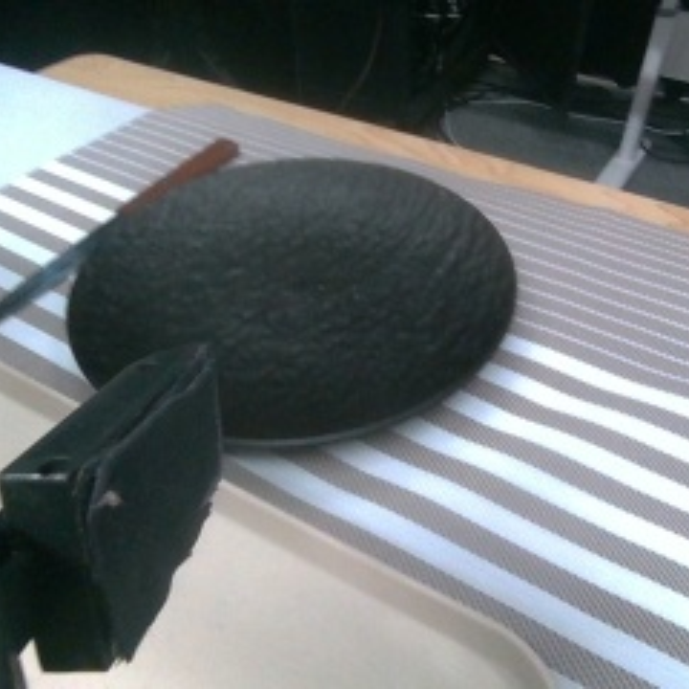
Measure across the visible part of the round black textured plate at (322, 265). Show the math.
Actual size ~ 20.0 cm
Edges: (70, 302), (512, 302)
Size in pixels = 512 - 70 = 442 px
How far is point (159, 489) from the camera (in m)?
0.074
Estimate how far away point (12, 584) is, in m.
0.062
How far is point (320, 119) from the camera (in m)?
0.505
